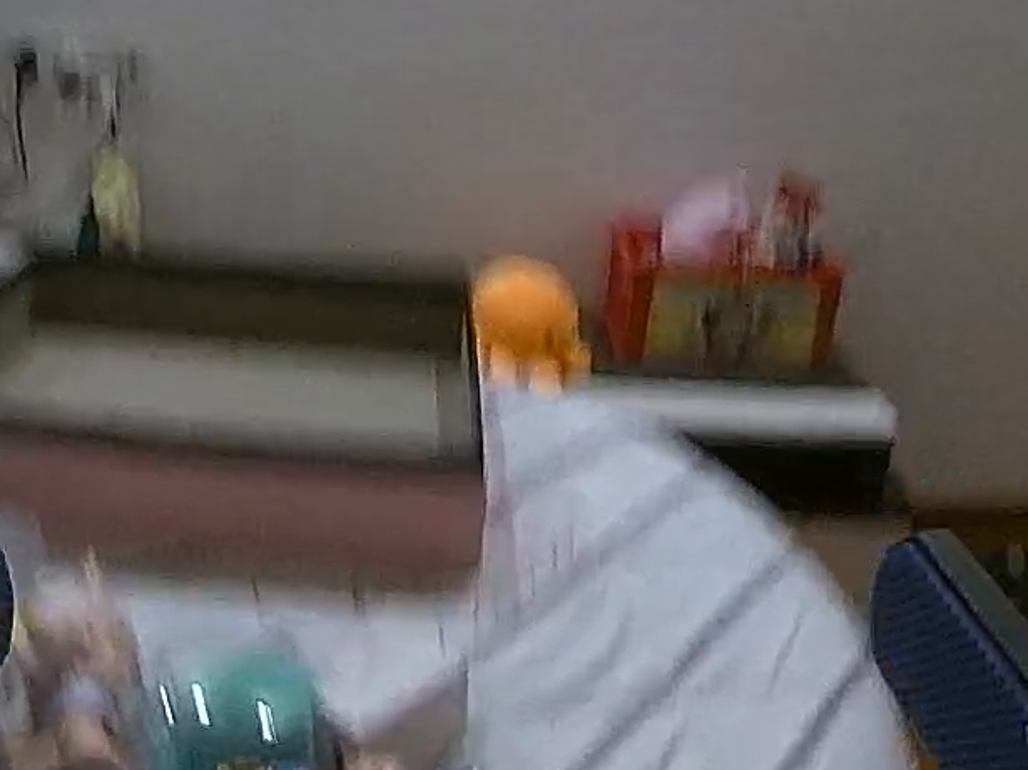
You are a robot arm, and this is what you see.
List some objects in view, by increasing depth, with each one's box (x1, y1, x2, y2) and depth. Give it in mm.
1. orange plush toy: [471, 257, 590, 389]; 1345 mm
2. red gift box: [603, 215, 846, 376]; 1426 mm

